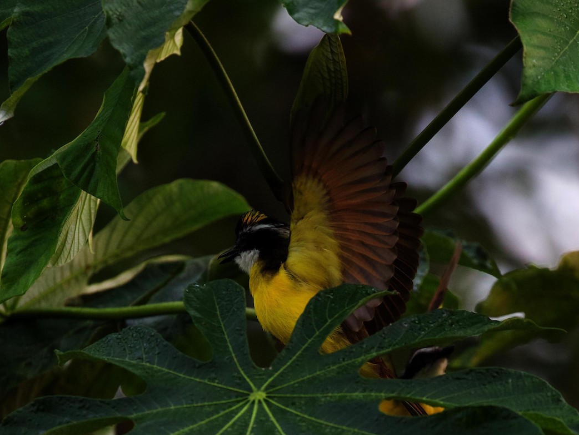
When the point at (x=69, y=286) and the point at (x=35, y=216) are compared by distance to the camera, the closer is the point at (x=35, y=216).
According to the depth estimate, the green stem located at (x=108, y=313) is 76.7cm from the camera.
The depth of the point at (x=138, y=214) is 84.6cm.
